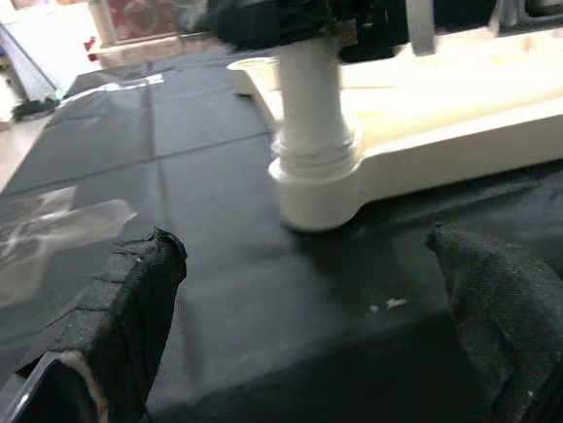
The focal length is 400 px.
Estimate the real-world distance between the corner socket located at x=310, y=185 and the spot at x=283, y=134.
around 3.0 centimeters
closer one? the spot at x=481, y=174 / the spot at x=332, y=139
the spot at x=332, y=139
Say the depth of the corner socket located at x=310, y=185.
around 20.9 centimeters
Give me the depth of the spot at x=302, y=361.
around 17.1 centimeters
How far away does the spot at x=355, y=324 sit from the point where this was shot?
around 18.2 centimeters
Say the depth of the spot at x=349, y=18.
around 16.4 centimeters
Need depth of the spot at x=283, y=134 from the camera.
around 20.6 centimeters
